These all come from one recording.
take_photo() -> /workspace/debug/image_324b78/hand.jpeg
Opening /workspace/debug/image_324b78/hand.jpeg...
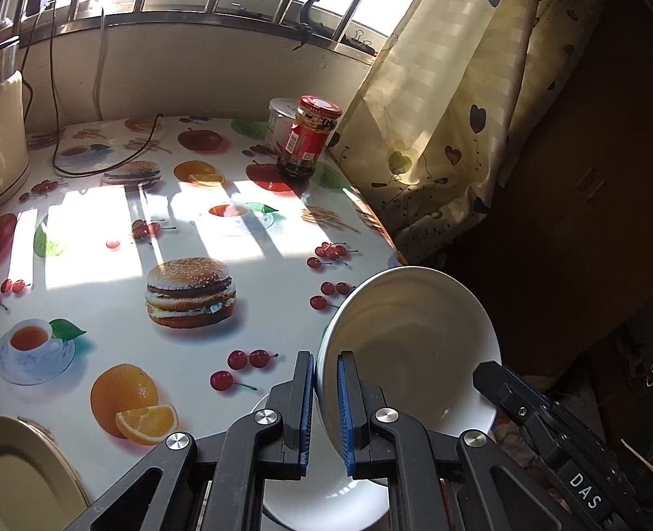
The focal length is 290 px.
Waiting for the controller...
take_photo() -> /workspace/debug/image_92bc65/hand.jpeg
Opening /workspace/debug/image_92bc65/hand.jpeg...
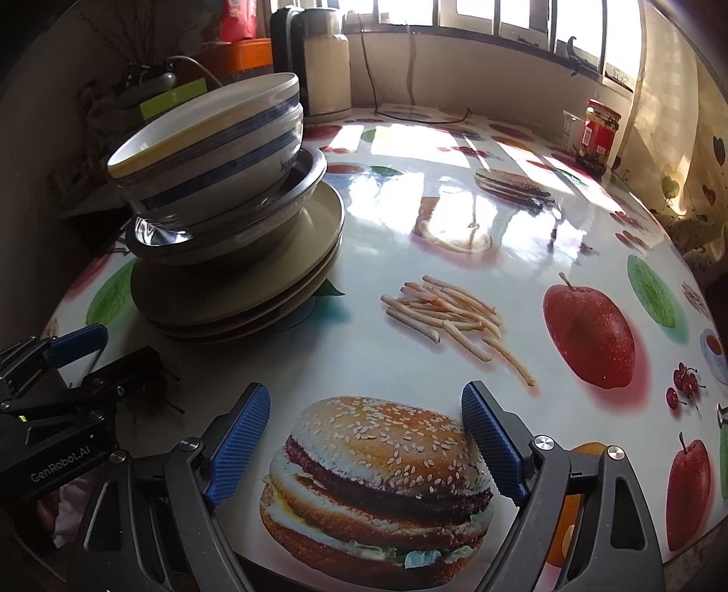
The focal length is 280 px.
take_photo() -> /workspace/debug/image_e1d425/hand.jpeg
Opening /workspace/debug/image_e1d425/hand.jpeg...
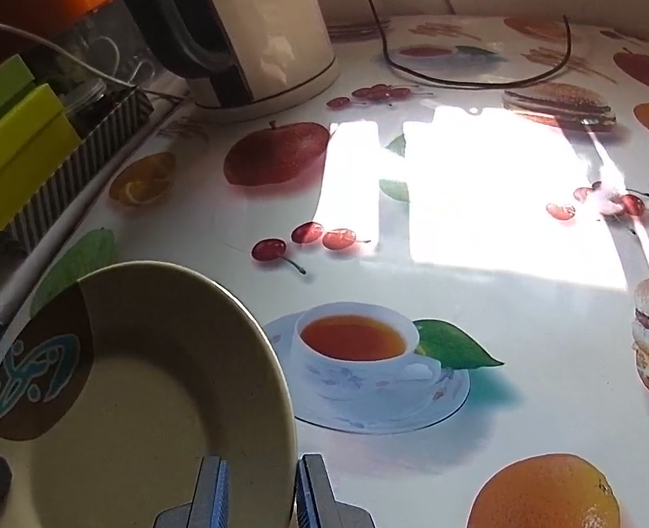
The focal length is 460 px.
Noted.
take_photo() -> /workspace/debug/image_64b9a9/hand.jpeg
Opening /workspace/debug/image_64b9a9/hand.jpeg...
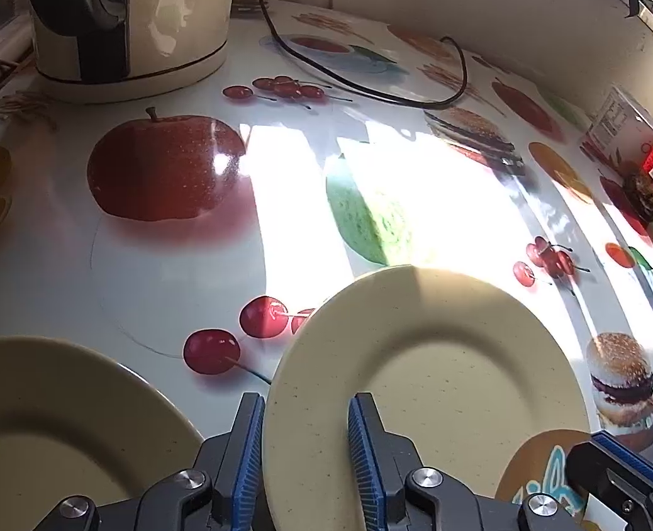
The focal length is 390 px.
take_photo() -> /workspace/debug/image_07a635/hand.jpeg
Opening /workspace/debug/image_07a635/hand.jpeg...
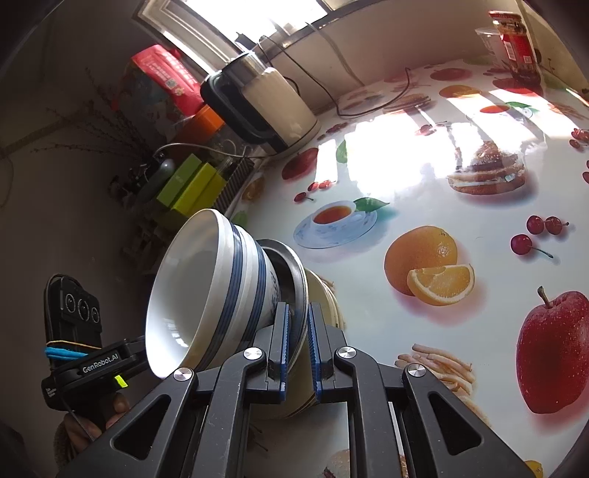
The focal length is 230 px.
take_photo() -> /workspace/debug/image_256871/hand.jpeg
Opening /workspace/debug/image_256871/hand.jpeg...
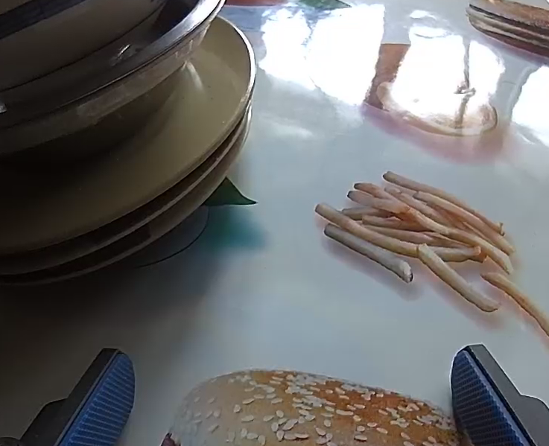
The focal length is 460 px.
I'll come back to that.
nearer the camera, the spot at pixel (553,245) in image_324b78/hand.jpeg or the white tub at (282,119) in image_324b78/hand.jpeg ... The white tub at (282,119) in image_324b78/hand.jpeg
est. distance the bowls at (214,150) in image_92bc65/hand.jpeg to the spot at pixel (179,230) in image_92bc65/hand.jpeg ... 46 millimetres
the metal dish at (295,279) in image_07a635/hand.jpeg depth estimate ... 134 millimetres
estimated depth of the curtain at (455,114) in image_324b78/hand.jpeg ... 554 millimetres
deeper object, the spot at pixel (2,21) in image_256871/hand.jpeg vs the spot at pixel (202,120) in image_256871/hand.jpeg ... The spot at pixel (202,120) in image_256871/hand.jpeg
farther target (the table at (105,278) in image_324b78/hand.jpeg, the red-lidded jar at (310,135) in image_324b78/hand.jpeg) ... The red-lidded jar
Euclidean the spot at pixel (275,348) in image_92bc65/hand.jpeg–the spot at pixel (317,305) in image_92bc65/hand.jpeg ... 34 millimetres
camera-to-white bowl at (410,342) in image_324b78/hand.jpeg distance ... 158 millimetres
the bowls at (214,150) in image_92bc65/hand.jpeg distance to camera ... 83 millimetres
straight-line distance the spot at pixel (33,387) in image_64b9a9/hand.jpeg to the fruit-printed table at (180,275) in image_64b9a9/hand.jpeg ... 73 millimetres
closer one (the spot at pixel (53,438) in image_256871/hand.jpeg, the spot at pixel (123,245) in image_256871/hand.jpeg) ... The spot at pixel (53,438) in image_256871/hand.jpeg
